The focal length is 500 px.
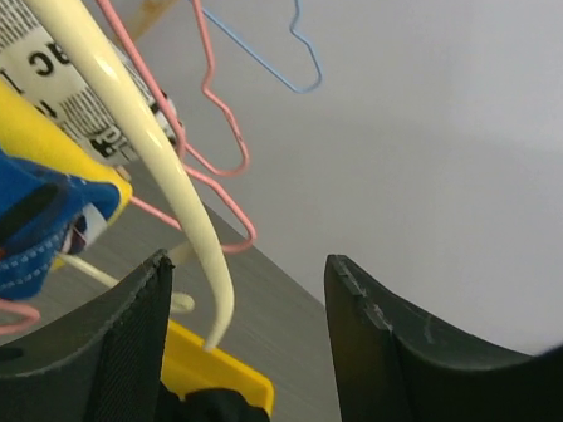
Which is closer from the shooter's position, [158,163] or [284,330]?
[158,163]

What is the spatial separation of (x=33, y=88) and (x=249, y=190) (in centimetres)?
48.6

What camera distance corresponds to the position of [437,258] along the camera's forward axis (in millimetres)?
793

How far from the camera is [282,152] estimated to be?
2.315 feet

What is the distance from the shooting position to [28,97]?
0.985 ft

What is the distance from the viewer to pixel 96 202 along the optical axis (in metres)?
0.20

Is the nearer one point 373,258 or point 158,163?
point 158,163

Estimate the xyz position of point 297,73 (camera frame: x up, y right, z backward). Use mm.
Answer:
(171, 19, -614)

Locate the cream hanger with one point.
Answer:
(131, 117)

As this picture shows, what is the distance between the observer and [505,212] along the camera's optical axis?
705 millimetres

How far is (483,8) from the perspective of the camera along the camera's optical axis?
523 millimetres

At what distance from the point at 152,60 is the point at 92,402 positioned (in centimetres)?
62.7

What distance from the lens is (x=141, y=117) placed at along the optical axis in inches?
5.40

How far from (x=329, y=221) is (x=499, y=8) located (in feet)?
1.25

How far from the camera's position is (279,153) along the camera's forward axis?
27.90 inches

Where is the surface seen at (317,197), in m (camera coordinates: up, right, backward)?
(0.020, 0.054, -0.754)

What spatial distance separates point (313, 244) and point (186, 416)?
0.42 m

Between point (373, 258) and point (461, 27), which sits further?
point (373, 258)
